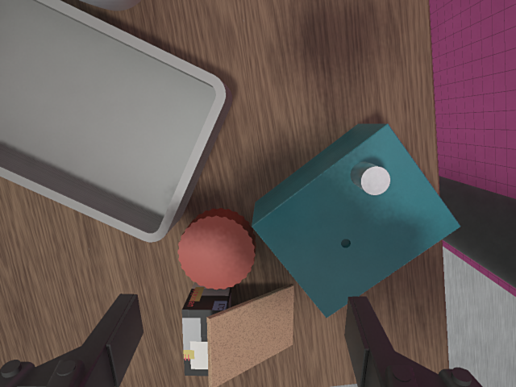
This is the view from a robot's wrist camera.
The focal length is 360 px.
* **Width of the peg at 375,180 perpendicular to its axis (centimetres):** 1.5 cm
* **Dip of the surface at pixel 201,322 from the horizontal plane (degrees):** 0°
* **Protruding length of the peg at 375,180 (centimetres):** 2.4 cm
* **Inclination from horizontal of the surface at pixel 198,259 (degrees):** 0°
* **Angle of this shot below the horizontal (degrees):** 79°
